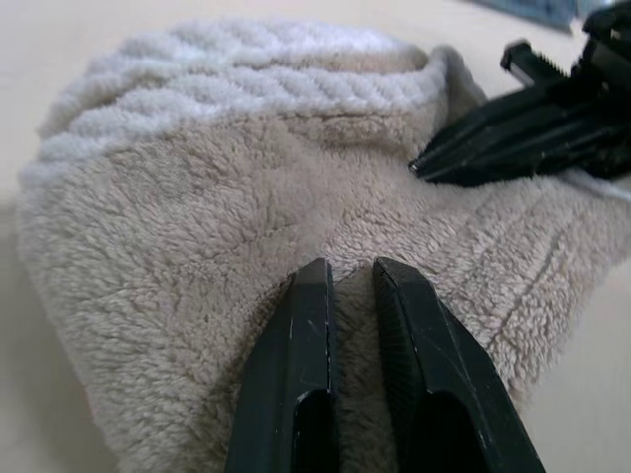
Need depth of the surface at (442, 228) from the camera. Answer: about 11.9 cm
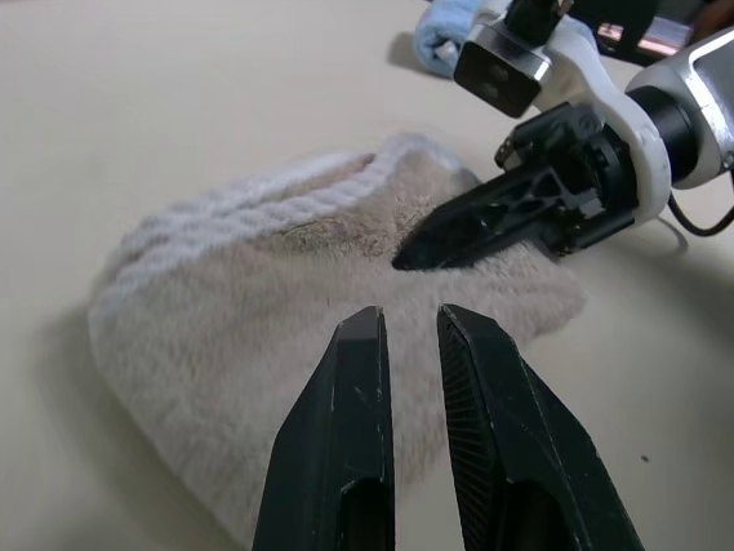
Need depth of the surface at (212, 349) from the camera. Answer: about 14.0 cm
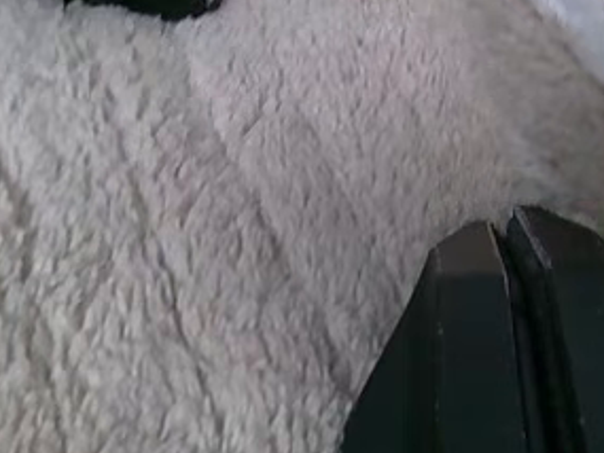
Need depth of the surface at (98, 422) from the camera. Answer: about 7.8 cm
